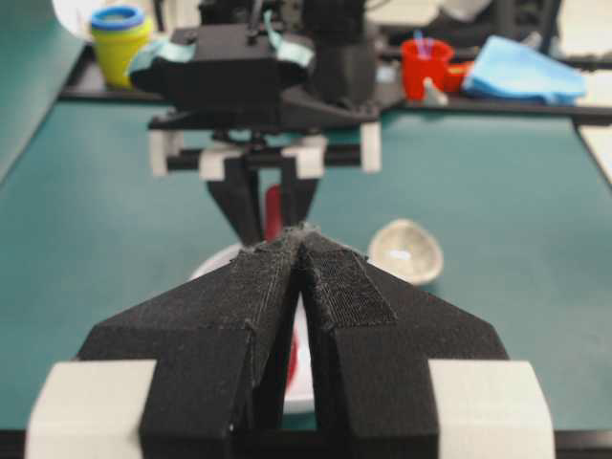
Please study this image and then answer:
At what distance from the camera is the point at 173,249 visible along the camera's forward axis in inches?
21.84

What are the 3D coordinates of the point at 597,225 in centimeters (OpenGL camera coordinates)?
(29.2, 0.0, -58.6)

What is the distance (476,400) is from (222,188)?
1.043 feet

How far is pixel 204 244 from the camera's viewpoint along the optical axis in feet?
1.836

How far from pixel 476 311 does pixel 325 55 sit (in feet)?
1.192

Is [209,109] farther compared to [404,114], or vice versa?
[404,114]

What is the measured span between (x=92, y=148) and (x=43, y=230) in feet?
0.479

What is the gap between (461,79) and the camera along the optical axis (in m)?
0.817

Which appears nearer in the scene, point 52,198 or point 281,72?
point 281,72

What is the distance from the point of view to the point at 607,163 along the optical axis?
69.8 cm

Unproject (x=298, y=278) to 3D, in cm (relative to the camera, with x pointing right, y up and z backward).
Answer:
(0.1, -0.9, -10.3)

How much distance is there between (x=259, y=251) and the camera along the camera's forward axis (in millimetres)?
95

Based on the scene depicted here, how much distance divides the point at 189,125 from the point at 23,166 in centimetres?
38.1

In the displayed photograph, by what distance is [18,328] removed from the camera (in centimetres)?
47.9

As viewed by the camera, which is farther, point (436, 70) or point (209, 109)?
point (436, 70)

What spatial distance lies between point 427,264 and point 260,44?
285mm

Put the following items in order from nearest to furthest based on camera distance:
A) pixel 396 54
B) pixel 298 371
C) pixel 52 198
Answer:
1. pixel 298 371
2. pixel 52 198
3. pixel 396 54

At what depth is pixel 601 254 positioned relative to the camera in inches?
21.76

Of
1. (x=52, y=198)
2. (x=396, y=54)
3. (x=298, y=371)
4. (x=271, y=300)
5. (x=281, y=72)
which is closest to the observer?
(x=271, y=300)

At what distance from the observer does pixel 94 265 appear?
1.757 ft

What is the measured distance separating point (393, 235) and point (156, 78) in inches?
11.43

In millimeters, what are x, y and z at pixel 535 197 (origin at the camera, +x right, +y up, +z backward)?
(247, 29, -622)

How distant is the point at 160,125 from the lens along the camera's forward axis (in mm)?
354
